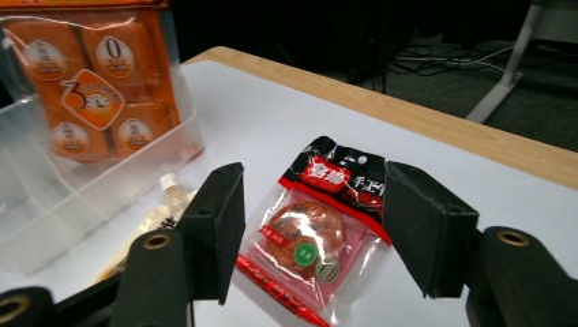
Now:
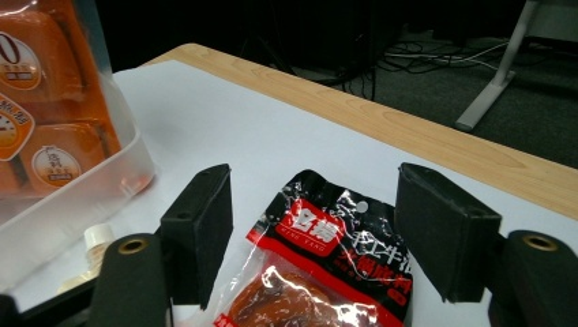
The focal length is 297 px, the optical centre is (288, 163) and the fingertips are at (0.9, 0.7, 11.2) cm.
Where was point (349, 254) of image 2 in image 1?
[353, 190]
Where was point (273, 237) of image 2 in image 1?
[297, 182]
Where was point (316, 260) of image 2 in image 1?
[329, 194]
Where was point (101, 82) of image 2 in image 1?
[170, 72]
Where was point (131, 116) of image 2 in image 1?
[190, 98]
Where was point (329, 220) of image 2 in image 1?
[338, 170]
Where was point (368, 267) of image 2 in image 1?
[366, 198]
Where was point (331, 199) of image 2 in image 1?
[340, 156]
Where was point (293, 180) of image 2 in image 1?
[312, 144]
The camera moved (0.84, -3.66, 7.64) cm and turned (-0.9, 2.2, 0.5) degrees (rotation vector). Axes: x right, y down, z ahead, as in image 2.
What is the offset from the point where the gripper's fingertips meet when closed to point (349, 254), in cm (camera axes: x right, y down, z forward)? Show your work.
In image 1: (353, 190)
Lens distortion: small
Corrected for the turn = (353, 190) rotated by (0.9, -2.2, -0.5) degrees = (341, 185)
Disparity in y = 185 - 254 = -69 px
Pixels from centre = 185 - 163 = 22 px
Depth = (focal length * move down - pixels from centre * move ahead) / disparity = (297 * (-3.66) - 22 * 7.64) / (-69) = (-1087.02 - 168.08) / (-69) = -1255.1 / (-69) = 18.2 cm
Right of the camera = (x - centre x) * depth / focal length = (349 - 288) * 18.2 / 297 = 3.7 cm
Down from the camera = (y - centre y) * depth / focal length = (254 - 163) * 18.2 / 297 = 5.6 cm
From the fingertips = (right, down, depth) - fingertips = (3.7, 5.6, 18.2) - (0.9, 0.7, 11.2) = (2.8, 4.9, 7.0) cm
Would closing now pinch that exact spot? no
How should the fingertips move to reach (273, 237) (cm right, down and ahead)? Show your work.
In image 1: (297, 182)
Lens distortion: small
Corrected for the turn = (297, 182) rotated by (0.9, -2.2, -0.5) degrees = (286, 177)
Disparity in y = 177 - 237 = -60 px
Pixels from centre = 177 - 163 = 14 px
Depth = (focal length * move down - pixels from centre * move ahead) / disparity = (297 * (-3.66) - 14 * 7.64) / (-60) = (-1087.02 - 106.96) / (-60) = -1193.98 / (-60) = 19.9 cm
Right of the camera = (x - centre x) * depth / focal length = (273 - 288) * 19.9 / 297 = -1.0 cm
Down from the camera = (y - centre y) * depth / focal length = (237 - 163) * 19.9 / 297 = 5.0 cm
From the fingertips = (right, down, depth) - fingertips = (-1.0, 5.0, 19.9) - (0.9, 0.7, 11.2) = (-1.9, 4.3, 8.7) cm
Would closing now pinch that exact spot? no
